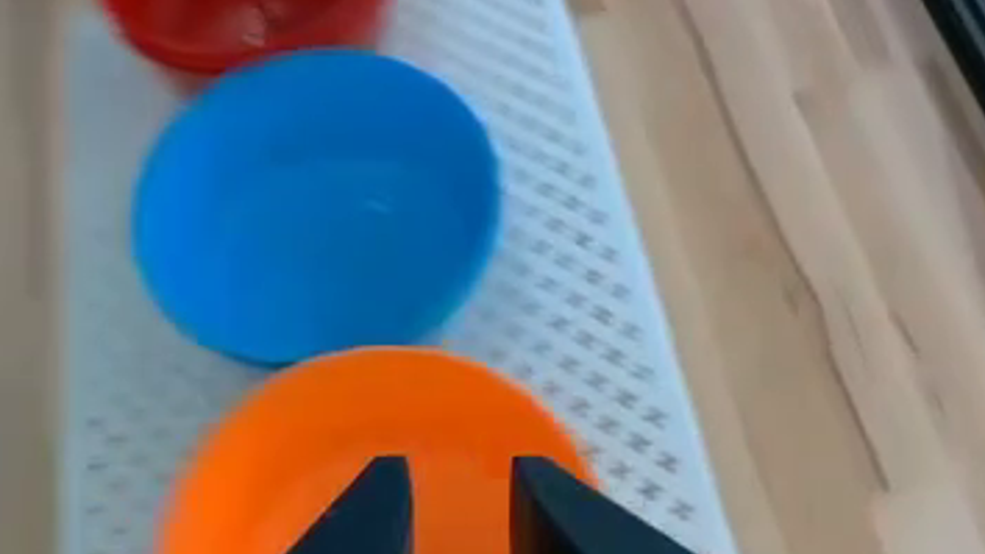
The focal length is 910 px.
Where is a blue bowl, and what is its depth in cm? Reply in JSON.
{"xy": [315, 212], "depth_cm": 33.4}
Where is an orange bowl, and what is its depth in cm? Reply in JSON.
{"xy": [388, 399], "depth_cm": 26.2}
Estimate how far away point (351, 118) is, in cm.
32.8
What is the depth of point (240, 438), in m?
0.26
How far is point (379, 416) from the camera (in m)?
0.27
